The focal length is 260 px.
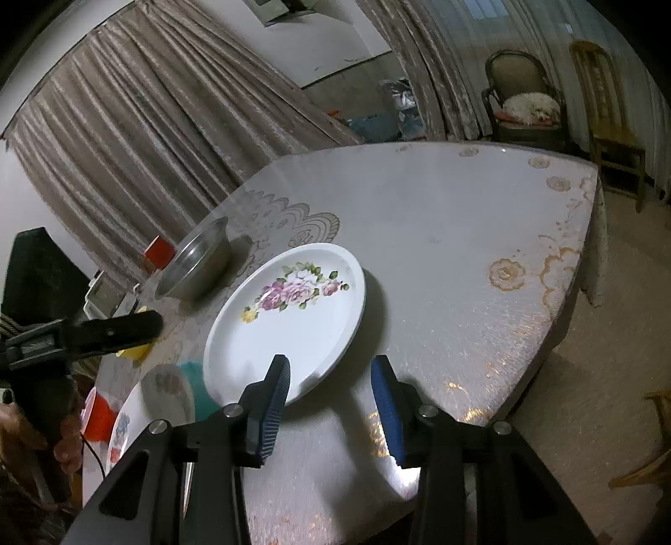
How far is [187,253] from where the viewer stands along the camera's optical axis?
1.334 ft

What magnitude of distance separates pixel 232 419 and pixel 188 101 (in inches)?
78.42

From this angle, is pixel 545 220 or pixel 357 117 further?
pixel 357 117

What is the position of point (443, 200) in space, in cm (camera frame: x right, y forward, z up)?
(10.7, 21.6, 8.7)

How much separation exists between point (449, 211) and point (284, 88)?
1.711 metres

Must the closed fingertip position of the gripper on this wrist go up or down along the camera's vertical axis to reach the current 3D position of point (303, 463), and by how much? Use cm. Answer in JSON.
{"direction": "down", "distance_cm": 6.6}

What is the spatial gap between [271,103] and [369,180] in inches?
62.46

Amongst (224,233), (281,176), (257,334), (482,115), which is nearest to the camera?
(257,334)

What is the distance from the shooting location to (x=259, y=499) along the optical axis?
0.121 meters

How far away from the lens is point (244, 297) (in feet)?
0.778

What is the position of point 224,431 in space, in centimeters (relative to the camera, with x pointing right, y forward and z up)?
(-3.1, 6.2, -4.1)

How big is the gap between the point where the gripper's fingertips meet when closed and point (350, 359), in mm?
35

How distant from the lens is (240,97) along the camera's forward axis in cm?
129.3

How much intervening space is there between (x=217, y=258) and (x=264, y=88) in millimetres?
1645

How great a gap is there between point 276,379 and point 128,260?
2028 millimetres

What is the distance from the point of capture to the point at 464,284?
0.499 feet

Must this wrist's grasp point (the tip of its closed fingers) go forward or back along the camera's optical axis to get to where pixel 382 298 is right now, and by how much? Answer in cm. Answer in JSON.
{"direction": "forward", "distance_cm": 5.3}

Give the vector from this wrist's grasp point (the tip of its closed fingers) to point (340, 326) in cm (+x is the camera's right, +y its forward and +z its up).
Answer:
(0.6, 4.4, 1.3)

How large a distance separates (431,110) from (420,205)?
2.167 m

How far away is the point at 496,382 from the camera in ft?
0.342

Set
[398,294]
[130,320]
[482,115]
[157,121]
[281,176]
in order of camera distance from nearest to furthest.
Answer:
[130,320] → [398,294] → [281,176] → [157,121] → [482,115]

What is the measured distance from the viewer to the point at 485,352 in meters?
0.118

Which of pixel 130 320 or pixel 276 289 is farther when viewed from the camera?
pixel 276 289

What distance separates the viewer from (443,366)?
0.416ft

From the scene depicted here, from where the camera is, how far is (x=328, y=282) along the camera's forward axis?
207mm

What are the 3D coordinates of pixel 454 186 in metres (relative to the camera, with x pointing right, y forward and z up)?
(0.125, 0.221, 0.106)
